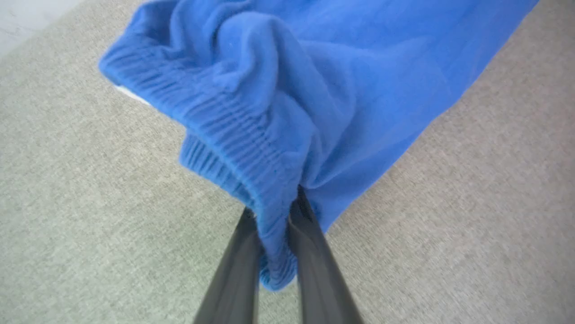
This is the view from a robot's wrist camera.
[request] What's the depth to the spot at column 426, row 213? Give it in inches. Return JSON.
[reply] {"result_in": 5.4}
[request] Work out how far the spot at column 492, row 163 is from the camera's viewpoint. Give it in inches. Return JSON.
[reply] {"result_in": 5.7}
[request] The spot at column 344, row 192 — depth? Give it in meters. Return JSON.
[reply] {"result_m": 0.125}
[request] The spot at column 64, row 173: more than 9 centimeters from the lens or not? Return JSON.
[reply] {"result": true}
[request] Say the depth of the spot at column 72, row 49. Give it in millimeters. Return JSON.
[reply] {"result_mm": 166}
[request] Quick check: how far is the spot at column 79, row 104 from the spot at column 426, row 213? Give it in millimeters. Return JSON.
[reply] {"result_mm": 249}
